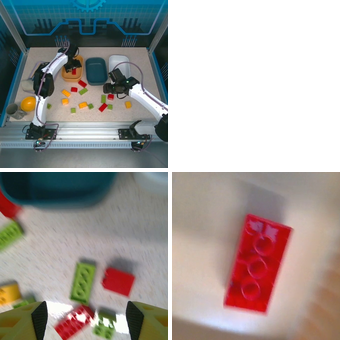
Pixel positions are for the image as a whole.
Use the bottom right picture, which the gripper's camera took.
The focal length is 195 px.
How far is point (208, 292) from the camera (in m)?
0.15
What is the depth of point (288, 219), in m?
0.15
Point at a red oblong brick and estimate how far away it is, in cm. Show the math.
Location: (257, 264)
Endpoints: (241, 308), (270, 220)
Span in pixels = sqrt((270 - 241)^2 + (308 - 220)^2) = 93 px
Actual span: about 6.2 cm
Depth = focal length * actual span / span in pixels = 195 * 6.2 / 93 = 13.0 cm
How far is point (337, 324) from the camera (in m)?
0.14
